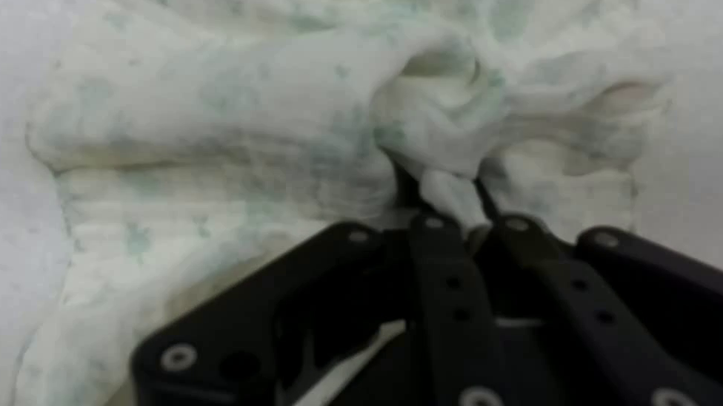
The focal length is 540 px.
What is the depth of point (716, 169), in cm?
18.2
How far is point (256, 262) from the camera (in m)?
0.149
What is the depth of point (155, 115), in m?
0.146
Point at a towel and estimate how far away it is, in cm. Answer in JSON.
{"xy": [226, 88], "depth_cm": 14.2}
